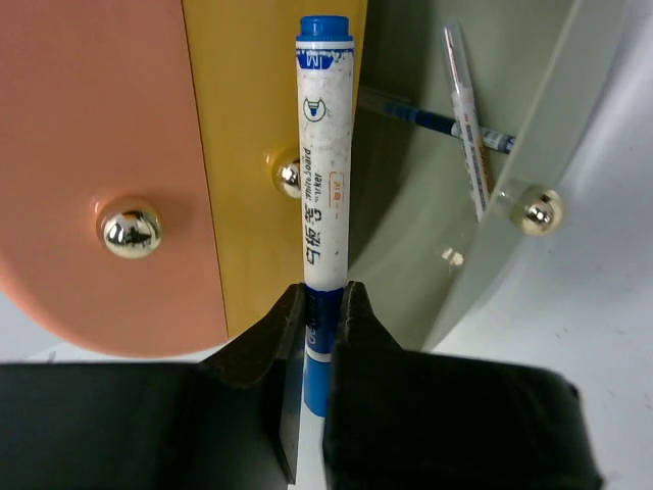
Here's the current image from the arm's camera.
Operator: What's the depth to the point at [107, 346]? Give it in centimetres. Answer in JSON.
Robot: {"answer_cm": 17.6}
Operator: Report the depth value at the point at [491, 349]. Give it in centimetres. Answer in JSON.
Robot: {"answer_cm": 31.2}
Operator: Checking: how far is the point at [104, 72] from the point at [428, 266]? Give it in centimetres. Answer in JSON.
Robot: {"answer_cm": 20.8}
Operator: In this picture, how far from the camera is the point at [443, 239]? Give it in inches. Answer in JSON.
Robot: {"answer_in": 10.4}
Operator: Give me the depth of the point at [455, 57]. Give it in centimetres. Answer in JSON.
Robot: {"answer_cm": 21.3}
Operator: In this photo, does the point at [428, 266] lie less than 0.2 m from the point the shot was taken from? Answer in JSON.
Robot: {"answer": false}
